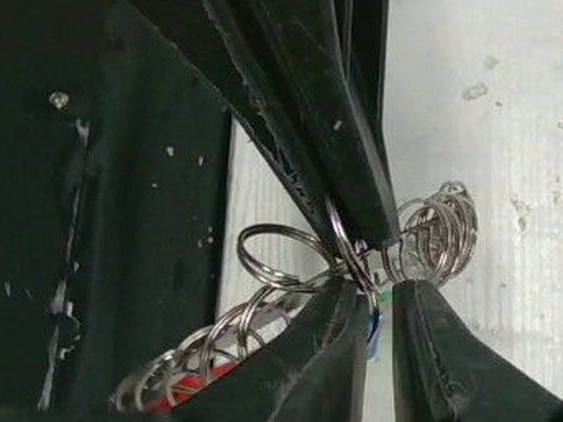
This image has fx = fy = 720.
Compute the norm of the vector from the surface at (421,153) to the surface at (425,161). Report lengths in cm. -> Estimated: 0.5 cm.
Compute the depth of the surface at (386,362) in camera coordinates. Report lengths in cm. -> Looks like 28.9 cm.
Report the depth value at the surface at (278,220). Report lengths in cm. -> About 31.3 cm from the camera.
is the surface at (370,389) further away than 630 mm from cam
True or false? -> False.
